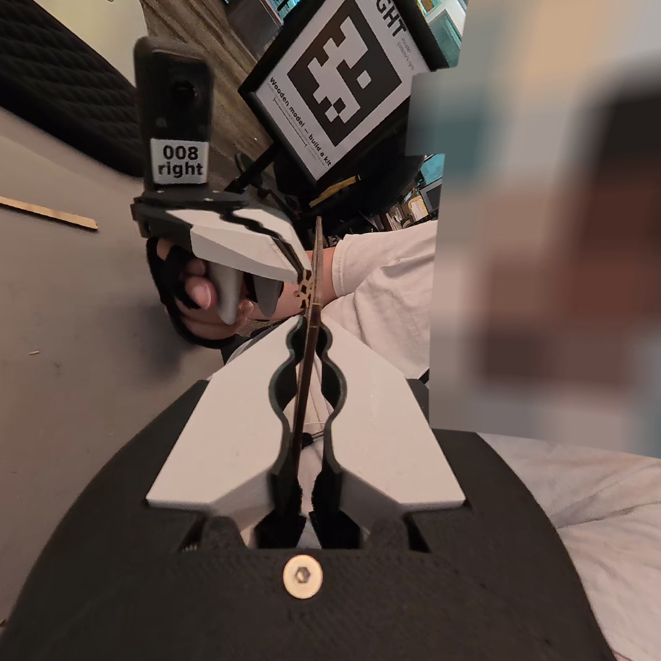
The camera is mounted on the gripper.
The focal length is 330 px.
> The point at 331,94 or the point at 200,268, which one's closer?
point at 200,268
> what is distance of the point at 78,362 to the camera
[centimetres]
19.9
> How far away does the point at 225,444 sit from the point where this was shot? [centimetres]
7.4
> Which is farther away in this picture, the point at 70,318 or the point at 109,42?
point at 109,42
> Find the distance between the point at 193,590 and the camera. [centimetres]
4.6
